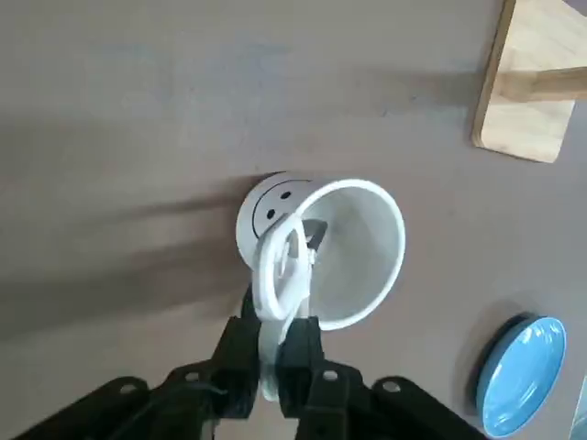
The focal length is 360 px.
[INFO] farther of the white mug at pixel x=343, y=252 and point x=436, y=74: Point x=436, y=74
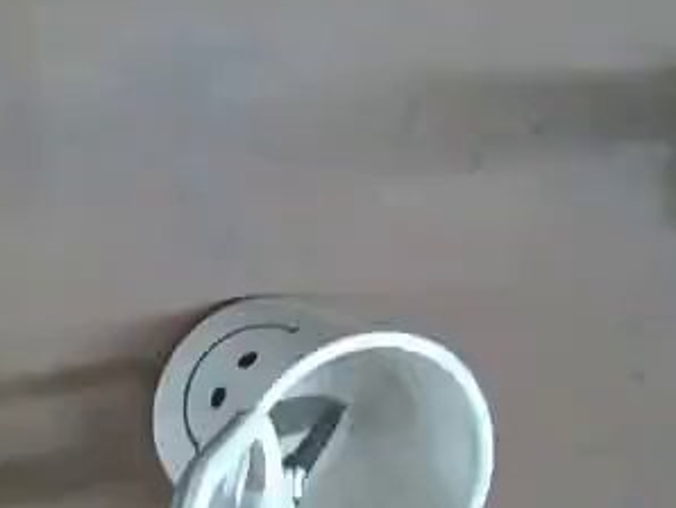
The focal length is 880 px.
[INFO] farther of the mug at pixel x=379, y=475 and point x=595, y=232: Point x=595, y=232
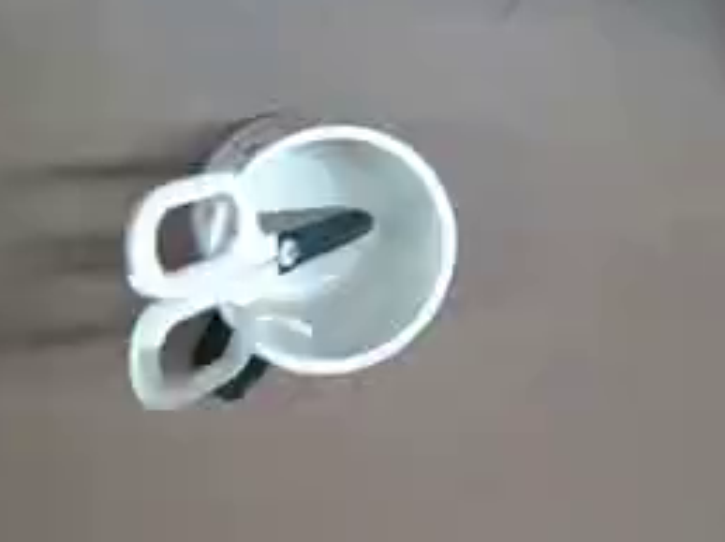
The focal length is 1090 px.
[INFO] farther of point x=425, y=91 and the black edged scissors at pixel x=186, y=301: Point x=425, y=91
